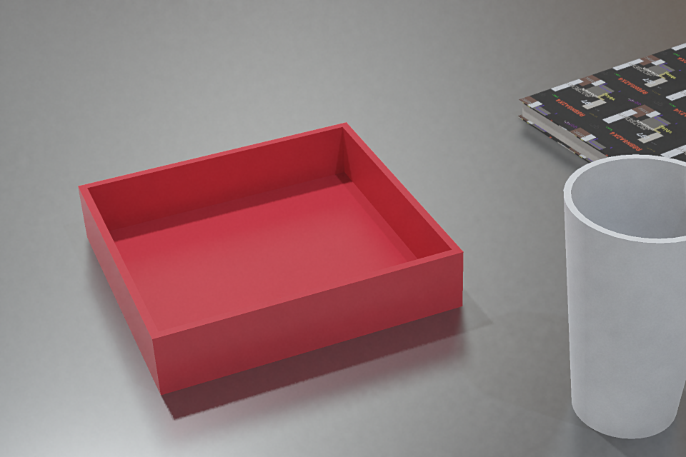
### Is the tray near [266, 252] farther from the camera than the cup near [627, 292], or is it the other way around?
The tray, by depth.

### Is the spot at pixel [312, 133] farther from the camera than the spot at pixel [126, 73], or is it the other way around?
The spot at pixel [126, 73], by depth.

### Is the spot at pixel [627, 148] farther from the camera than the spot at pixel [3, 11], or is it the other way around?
The spot at pixel [3, 11], by depth.

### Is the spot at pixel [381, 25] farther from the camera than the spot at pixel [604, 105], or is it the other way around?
The spot at pixel [381, 25], by depth.

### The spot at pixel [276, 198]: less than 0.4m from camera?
no

